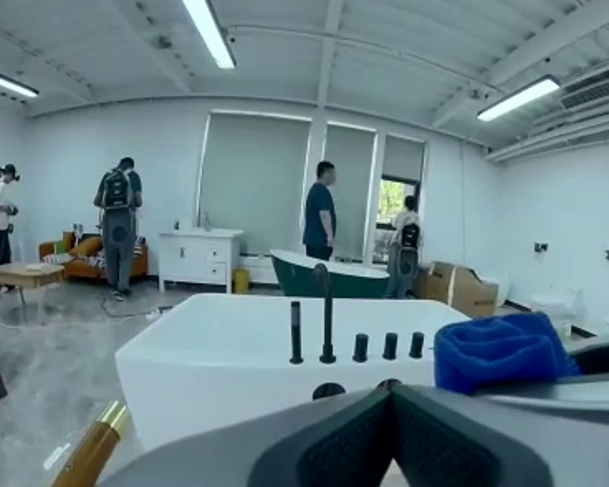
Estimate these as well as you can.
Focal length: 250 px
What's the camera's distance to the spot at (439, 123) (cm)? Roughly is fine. 321 cm.
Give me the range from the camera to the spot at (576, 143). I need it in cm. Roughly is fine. 194 cm.
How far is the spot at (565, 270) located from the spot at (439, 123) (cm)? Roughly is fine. 284 cm.
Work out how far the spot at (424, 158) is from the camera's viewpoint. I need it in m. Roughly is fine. 3.71 m.
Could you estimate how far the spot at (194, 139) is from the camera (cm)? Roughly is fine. 367 cm.
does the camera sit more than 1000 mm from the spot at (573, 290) Yes.
